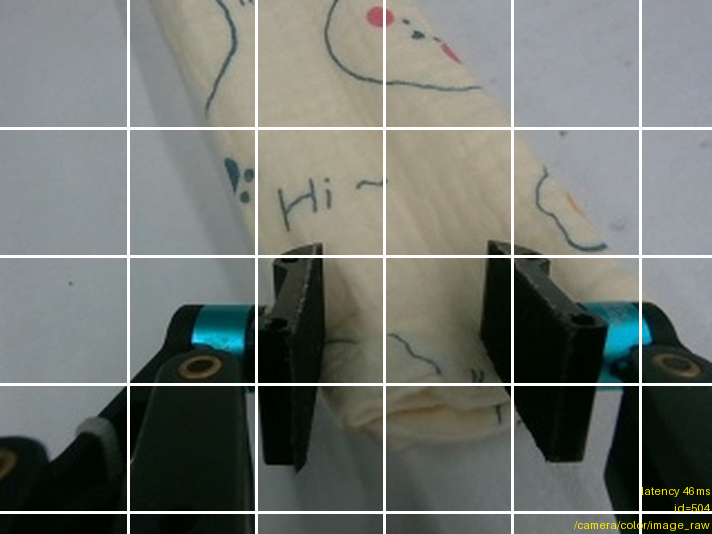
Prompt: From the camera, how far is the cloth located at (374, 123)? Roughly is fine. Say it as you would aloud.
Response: One hundred twenty-three millimetres.

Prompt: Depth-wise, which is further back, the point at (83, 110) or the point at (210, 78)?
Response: The point at (83, 110).

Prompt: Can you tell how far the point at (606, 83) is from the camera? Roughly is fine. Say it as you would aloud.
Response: One hundred forty-two millimetres.

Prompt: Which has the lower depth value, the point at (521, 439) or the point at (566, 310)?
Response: The point at (566, 310).

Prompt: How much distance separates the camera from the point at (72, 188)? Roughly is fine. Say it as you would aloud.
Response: One hundred forty-two millimetres.

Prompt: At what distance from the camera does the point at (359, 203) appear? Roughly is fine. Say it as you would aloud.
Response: One hundred nine millimetres.

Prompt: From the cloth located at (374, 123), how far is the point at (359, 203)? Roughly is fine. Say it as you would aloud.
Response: Twenty-six millimetres.

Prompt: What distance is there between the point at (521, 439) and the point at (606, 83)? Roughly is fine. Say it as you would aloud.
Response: One hundred eight millimetres.

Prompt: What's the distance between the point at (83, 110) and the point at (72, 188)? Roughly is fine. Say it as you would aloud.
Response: Thirty-one millimetres.

